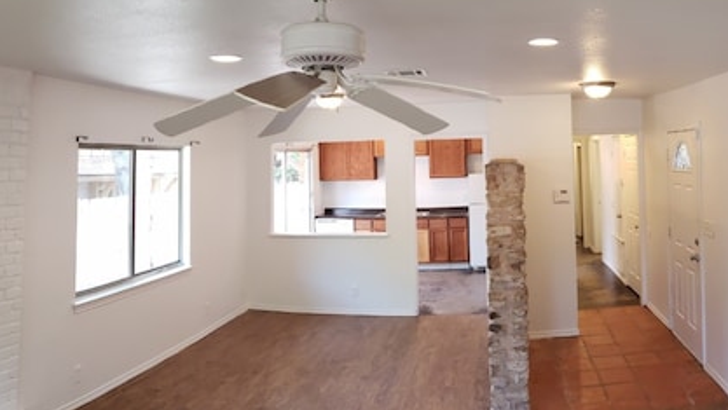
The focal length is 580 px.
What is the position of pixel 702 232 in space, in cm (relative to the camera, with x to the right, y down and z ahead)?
(247, 21, 463)

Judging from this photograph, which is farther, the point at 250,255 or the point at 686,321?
the point at 250,255

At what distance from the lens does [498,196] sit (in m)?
3.98

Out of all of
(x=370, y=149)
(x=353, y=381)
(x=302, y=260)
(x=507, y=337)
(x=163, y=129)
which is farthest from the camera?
(x=370, y=149)

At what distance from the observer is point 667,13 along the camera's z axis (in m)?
2.43

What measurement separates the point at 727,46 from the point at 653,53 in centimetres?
31

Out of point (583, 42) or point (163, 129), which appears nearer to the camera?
point (163, 129)

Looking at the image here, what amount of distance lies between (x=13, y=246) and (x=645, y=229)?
585cm

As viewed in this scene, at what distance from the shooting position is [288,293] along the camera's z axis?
6485 millimetres

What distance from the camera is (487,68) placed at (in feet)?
12.0

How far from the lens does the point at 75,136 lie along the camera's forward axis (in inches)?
146

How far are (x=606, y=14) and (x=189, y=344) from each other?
4243mm

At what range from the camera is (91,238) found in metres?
4.04

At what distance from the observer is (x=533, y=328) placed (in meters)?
5.52

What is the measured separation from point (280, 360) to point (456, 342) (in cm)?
164

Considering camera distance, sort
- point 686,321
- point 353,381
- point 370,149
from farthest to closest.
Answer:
point 370,149 > point 686,321 > point 353,381

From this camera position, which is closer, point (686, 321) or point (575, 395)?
point (575, 395)

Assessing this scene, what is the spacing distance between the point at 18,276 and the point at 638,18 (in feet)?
11.3

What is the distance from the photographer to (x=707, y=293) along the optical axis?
457cm

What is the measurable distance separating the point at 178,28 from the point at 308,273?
4.34 meters

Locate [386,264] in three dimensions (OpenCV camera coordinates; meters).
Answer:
(0.22, 0.65, 6.32)

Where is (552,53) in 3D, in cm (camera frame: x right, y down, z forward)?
(97, -79, 321)

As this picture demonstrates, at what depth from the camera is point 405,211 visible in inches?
245
